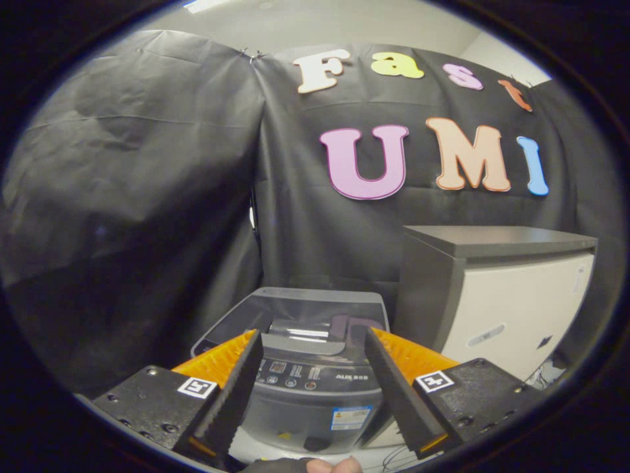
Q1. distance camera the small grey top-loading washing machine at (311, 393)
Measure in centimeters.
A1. ~21.7 cm

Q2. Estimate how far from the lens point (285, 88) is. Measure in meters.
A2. ~0.665 m

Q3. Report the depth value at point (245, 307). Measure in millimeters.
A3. ~491 mm

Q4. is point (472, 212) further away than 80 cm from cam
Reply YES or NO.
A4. NO

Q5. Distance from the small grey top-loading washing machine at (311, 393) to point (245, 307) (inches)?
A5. ~12.8 in

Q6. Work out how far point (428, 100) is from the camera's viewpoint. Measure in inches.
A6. ~21.6 in

